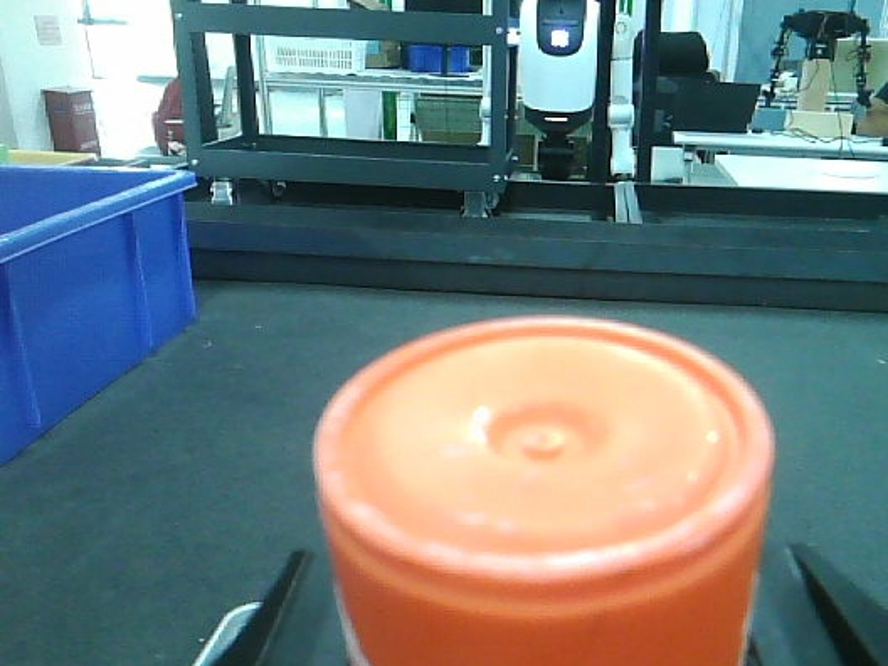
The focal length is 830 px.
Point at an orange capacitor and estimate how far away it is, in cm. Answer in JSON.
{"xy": [542, 539], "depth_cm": 7.2}
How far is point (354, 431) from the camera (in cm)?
8.5
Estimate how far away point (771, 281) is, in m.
1.105
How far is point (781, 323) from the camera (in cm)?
105.7
